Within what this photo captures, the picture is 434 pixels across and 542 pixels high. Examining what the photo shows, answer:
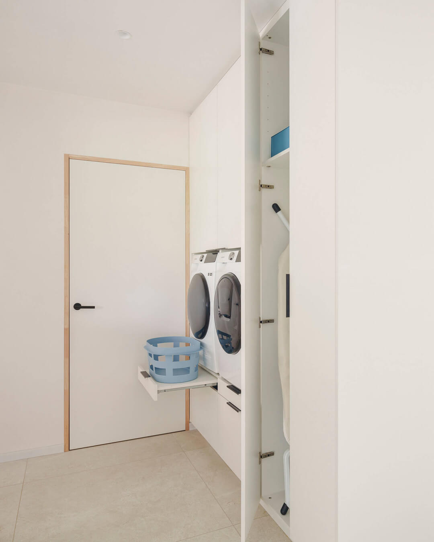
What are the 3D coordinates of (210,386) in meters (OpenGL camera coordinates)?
(-0.04, -0.76, -2.57)

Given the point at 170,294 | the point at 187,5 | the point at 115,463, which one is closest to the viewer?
the point at 187,5

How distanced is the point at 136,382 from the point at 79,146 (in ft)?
5.98

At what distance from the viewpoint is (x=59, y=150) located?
2824mm

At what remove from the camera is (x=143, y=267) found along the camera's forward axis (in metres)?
3.05

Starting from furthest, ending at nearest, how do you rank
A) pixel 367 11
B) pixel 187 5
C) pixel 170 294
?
pixel 170 294 > pixel 187 5 > pixel 367 11

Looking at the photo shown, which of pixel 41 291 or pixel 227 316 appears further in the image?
pixel 41 291

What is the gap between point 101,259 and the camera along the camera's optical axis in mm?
2920

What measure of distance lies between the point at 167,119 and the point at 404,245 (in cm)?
233

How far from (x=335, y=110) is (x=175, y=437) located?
2.63 meters

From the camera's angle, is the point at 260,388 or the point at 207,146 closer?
the point at 260,388

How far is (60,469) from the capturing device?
100 inches

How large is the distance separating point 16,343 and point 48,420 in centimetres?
60

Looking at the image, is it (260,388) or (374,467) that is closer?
(374,467)

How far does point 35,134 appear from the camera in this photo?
276 centimetres

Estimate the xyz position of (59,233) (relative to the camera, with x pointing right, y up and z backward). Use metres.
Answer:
(-1.13, 0.27, -2.81)

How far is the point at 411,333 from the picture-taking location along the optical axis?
4.61 ft

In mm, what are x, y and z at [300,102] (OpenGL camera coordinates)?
(317, 636, -1479)

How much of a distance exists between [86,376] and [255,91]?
88.4 inches

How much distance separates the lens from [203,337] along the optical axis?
8.95 ft

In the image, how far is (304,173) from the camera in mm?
1459

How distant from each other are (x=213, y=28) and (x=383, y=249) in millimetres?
1532

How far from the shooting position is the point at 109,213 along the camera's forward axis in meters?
2.95
